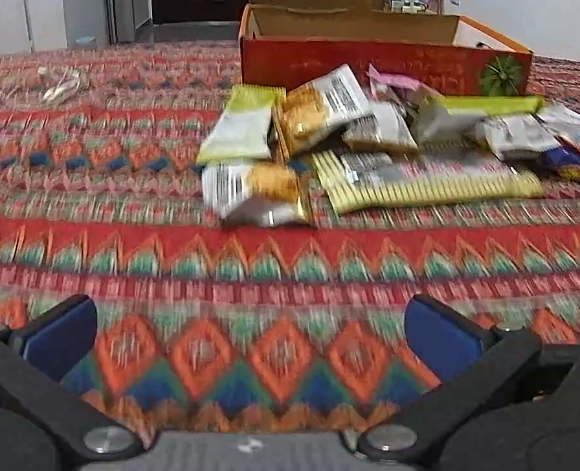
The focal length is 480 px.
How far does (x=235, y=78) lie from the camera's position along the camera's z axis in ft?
1.822

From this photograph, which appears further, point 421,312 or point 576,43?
point 576,43

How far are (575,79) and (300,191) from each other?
588 millimetres

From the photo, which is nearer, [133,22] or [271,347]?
[271,347]

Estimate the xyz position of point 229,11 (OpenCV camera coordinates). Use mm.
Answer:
(-585, -2223, 4433)

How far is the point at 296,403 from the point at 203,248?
12.0cm

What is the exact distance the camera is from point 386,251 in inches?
11.28

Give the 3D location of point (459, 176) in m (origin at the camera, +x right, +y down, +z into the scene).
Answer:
(0.127, -0.041, 0.345)

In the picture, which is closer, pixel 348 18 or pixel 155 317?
pixel 155 317

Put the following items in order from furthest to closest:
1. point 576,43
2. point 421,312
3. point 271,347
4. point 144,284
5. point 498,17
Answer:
point 498,17
point 576,43
point 144,284
point 271,347
point 421,312

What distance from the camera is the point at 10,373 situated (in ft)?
0.240

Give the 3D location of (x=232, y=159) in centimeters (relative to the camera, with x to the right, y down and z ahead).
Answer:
(-4.3, -5.6, 35.5)

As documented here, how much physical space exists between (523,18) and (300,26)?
1.062 metres

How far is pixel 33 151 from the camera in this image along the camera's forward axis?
38.4 cm

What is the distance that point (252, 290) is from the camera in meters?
0.256

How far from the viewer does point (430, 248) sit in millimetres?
290

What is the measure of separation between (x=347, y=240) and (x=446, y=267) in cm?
6.3

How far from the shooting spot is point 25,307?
0.757 ft

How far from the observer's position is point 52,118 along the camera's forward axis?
0.445m

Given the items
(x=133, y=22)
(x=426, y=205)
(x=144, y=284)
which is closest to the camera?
(x=144, y=284)

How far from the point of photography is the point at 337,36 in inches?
25.96

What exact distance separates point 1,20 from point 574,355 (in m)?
3.142

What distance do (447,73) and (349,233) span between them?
0.914 ft
